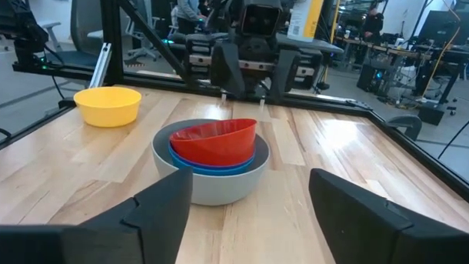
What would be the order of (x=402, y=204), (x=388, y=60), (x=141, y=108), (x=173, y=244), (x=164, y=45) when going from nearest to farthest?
(x=173, y=244) → (x=402, y=204) → (x=141, y=108) → (x=164, y=45) → (x=388, y=60)

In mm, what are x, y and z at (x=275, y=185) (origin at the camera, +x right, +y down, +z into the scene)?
(61, 79, 372)

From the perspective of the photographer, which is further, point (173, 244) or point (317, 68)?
point (317, 68)

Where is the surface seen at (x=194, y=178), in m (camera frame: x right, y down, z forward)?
(-0.043, 0.052, 0.273)

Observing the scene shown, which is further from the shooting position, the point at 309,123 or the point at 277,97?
the point at 309,123

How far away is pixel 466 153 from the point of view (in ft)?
9.110

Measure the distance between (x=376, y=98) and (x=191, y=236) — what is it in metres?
4.507

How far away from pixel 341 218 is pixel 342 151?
1.511 feet

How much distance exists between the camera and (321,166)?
439 millimetres

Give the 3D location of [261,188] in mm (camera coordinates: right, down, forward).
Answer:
(39, 82, 360)

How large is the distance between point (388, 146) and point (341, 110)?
190 mm

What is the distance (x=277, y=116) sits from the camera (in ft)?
2.063

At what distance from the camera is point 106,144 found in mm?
410

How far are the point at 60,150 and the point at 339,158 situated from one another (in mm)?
476

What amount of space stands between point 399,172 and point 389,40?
4497mm

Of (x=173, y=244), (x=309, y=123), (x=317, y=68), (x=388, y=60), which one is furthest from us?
(x=388, y=60)

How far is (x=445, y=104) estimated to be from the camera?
12.034 feet

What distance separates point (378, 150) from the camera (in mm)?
529

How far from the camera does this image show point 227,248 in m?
0.262

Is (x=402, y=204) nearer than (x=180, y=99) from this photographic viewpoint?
Yes

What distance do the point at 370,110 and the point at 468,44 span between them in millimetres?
4194

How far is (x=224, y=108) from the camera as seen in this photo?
0.629 metres

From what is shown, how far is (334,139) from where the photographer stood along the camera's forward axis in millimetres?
548
